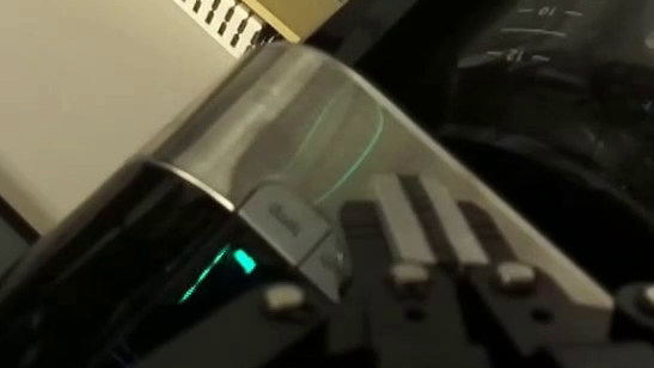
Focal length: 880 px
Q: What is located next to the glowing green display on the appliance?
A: Grey buttons are next to the glowing green display.
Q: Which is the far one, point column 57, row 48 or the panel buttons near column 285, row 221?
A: It would be point column 57, row 48.
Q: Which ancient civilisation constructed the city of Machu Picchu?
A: The Inca civilisation
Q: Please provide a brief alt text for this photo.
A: Robot gripper near an appliance's control panel
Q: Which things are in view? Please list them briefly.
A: Gripper, silver and black appliance, buttons, lit display, dark container with markings
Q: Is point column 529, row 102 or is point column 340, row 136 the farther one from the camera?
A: Farther: point column 529, row 102
